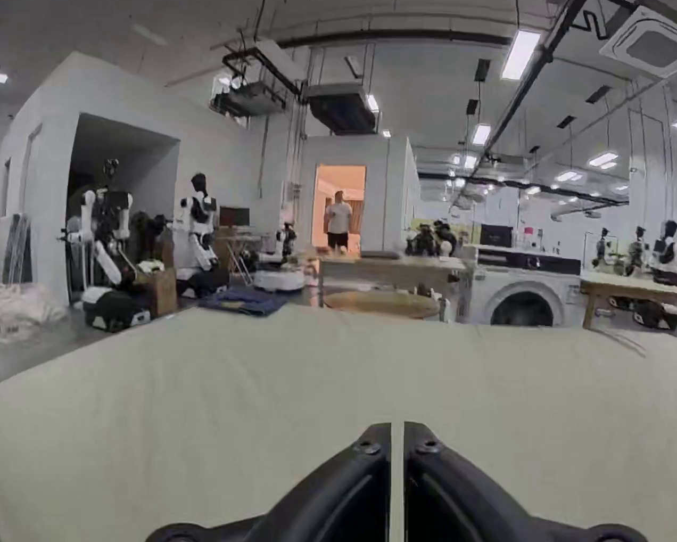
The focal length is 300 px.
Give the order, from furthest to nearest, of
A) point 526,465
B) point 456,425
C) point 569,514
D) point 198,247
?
point 198,247 > point 456,425 > point 526,465 > point 569,514

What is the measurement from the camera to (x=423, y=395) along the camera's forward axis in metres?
0.494

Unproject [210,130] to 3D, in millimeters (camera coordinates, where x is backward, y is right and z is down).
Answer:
(-4917, -2395, -2539)

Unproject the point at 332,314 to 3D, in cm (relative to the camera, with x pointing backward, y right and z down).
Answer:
(-106.2, -2.1, 15.2)

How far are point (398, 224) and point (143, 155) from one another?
517.8 cm

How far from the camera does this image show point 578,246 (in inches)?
235.95

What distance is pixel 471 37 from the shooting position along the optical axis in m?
2.943

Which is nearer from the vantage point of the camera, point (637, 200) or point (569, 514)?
point (569, 514)

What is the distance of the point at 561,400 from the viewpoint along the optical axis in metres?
0.428

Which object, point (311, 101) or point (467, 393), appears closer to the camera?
point (467, 393)

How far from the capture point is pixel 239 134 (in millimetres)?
5639

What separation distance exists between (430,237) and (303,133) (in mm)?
4918

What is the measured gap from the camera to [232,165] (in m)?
5.575

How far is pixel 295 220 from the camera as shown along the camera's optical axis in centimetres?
666.3

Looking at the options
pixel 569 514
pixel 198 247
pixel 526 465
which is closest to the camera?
pixel 569 514

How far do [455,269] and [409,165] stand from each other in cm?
588.3

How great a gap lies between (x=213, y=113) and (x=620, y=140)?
8.842 meters

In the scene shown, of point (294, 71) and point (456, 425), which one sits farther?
point (294, 71)

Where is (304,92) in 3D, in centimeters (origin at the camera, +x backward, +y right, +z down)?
(-504.6, -73.7, -329.8)

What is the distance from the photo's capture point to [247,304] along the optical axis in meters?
0.996

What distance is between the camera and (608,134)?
16.183 ft

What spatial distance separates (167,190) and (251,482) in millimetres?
5164

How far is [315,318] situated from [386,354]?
36.1cm
